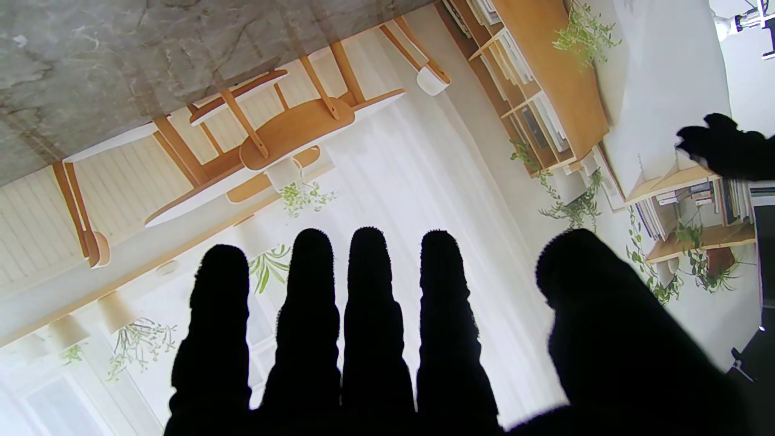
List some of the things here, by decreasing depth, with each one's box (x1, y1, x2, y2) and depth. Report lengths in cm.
wooden bookshelf: [646, 223, 756, 264]; 80.0 cm
green potted plant: [625, 206, 684, 306]; 71.7 cm
green potted plant: [553, 0, 622, 68]; 64.2 cm
wooden bookshelf: [436, 0, 608, 170]; 61.3 cm
green potted plant: [280, 182, 336, 218]; 47.6 cm
green potted plant: [248, 245, 290, 294]; 46.8 cm
green potted plant: [108, 318, 177, 381]; 44.6 cm
beige lampshade: [97, 291, 139, 334]; 44.0 cm
wooden chair: [53, 162, 110, 268]; 43.9 cm
beige lampshade: [49, 314, 90, 351]; 42.1 cm
beige lampshade: [16, 333, 48, 362]; 40.7 cm

